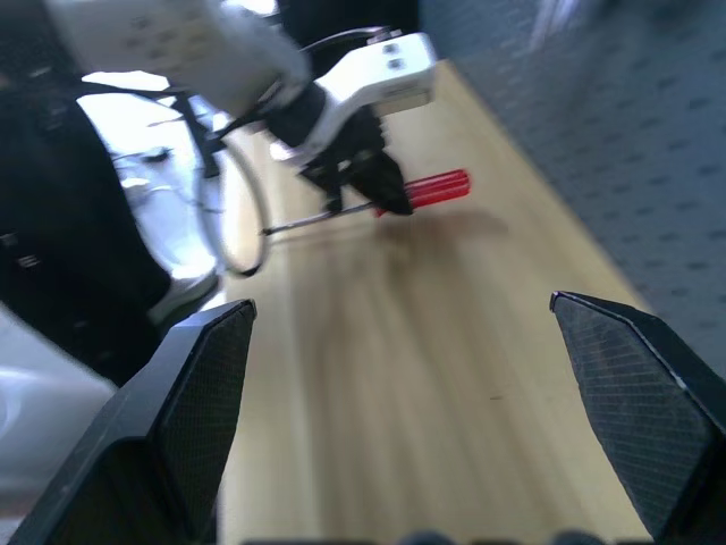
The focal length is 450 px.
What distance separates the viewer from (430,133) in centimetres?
46.6

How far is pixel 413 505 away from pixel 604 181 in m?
0.280

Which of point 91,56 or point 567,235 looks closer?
point 91,56

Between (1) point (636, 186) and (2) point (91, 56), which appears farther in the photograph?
(1) point (636, 186)

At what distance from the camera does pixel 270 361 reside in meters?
0.308

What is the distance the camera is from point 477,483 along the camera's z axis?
0.240 meters

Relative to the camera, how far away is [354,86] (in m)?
0.303

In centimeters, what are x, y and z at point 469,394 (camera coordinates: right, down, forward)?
(6.7, 7.3, 27.3)

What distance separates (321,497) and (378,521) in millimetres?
34

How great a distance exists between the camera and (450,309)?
0.315m

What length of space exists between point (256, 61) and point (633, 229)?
0.949ft

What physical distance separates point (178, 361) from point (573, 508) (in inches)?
9.22

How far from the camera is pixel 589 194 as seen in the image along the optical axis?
375 mm

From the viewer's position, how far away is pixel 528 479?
239 millimetres

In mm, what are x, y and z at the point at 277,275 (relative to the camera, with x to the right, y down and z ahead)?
(-66, 0, 360)

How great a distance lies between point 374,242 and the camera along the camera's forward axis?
36.8 centimetres

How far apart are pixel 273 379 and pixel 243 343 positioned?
210 mm

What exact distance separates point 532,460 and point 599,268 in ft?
0.486

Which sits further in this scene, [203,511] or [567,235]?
[567,235]

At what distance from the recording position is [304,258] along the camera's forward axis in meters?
0.365

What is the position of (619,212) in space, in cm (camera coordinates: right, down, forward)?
(20.1, -4.8, 34.0)

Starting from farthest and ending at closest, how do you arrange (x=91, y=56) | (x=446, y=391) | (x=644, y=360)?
(x=446, y=391) → (x=91, y=56) → (x=644, y=360)

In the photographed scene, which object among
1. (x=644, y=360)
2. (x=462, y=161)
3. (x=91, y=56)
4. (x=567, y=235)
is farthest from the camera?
(x=462, y=161)
